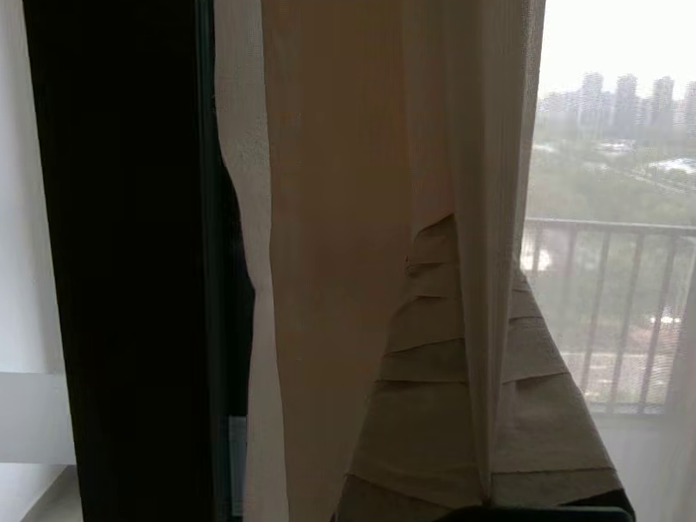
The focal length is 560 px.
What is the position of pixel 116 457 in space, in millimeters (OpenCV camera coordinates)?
(-137, 119, 352)

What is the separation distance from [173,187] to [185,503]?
0.20m

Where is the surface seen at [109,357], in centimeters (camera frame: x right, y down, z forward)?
(-13.6, 5.6, 34.0)

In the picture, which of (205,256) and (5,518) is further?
(5,518)

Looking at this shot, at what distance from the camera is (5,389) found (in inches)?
15.22

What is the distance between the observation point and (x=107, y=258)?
1.080 feet

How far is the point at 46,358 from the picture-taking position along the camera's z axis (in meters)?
2.05

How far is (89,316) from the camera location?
1.093 ft

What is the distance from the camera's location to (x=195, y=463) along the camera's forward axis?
1.191 feet

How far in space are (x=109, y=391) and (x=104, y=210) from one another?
0.350 ft

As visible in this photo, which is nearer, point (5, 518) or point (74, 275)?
point (74, 275)

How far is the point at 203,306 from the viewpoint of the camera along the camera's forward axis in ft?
1.14

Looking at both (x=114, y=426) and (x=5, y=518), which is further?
(x=5, y=518)

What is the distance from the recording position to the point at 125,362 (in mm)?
342

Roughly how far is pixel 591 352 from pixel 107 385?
205.9cm

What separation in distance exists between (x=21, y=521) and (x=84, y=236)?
78.68 inches

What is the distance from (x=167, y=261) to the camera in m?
0.34
